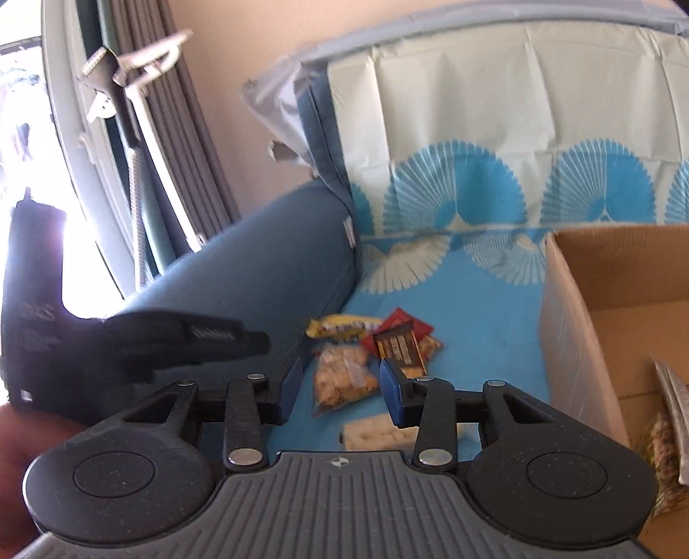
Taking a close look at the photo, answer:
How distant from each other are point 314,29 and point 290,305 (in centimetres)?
72.3

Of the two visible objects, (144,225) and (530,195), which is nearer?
(530,195)

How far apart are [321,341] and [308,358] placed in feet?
0.121

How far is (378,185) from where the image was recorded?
0.571m

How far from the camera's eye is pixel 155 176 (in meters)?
0.655

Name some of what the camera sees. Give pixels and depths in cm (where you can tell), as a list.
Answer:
- white packet (375, 434): 26.2 cm
- open cardboard box (569, 344): 20.4 cm
- silver packet (676, 400)
- bag (345, 379): 32.9 cm

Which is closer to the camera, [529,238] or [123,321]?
[123,321]

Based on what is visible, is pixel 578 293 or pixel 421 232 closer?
pixel 578 293

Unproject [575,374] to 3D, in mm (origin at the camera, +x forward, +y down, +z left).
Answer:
(182, 62, -169)

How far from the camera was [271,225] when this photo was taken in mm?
463

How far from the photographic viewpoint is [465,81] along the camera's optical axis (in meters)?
0.459

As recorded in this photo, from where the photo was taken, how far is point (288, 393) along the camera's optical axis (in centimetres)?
10.0

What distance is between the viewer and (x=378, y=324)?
1.348ft

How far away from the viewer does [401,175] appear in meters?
0.541

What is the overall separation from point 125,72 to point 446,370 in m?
0.825

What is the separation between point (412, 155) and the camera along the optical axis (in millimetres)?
531

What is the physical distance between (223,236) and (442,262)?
35.6 centimetres

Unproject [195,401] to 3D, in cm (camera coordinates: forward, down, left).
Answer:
(8.2, 3.2, 4.2)
